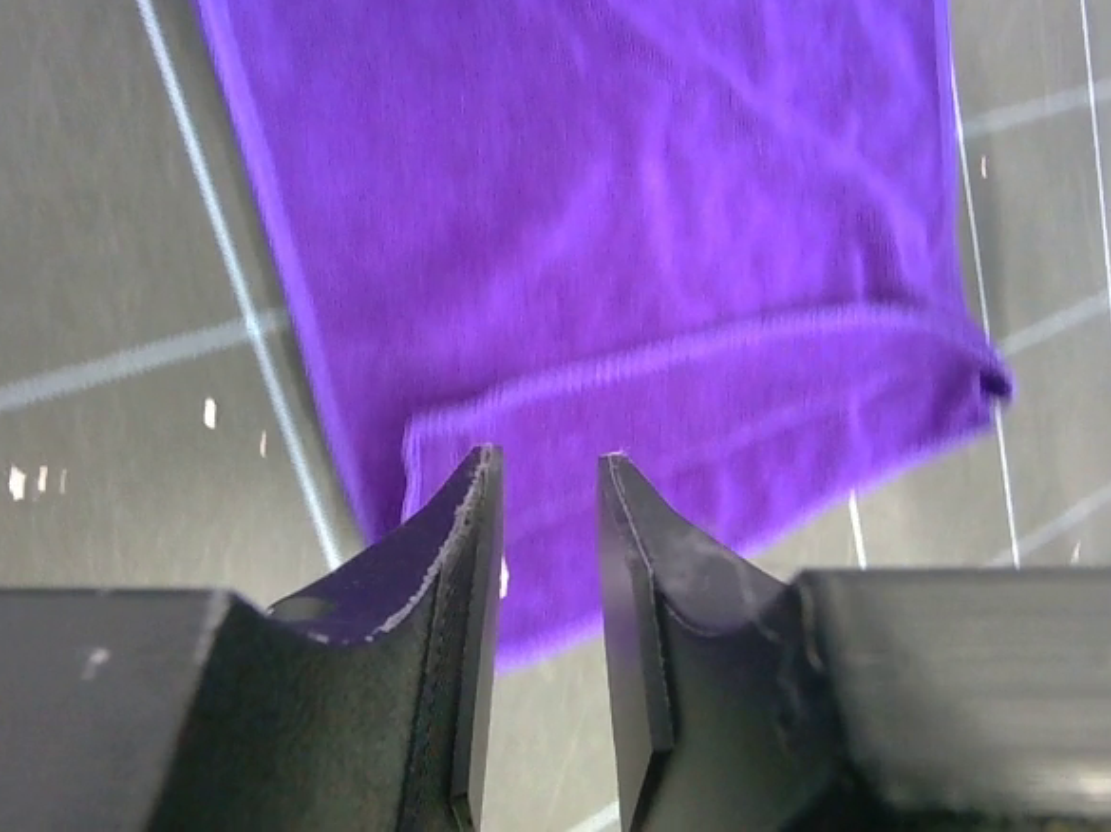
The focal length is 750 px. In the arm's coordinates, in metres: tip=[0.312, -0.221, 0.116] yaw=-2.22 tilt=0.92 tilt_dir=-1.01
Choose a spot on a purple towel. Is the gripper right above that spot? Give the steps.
Purple towel: pixel (604, 185)
Spot straight below the gripper: (421, 428)
Gap right in the image ≈ 0.066 m
Gap up in the image ≈ 0.083 m
Image right, in the arm's axes = (cos(yaw), sin(yaw)) = (cos(-2.22), sin(-2.22)) = (-0.605, -0.797)
Image up, in the arm's axes = (-sin(yaw), cos(yaw)) = (0.797, -0.605)
Move = gap right × image right + gap up × image up = 0.066 × (-0.605, -0.797) + 0.083 × (0.797, -0.605) = (0.026, -0.103) m
Target = tip + move = (0.312, -0.221) + (0.026, -0.103) = (0.338, -0.324) m
Length of the move = √(0.026² + (-0.103)²) = 0.106 m
Lined up (within 0.02 m)? 0.106 ≥ 0.02, so no
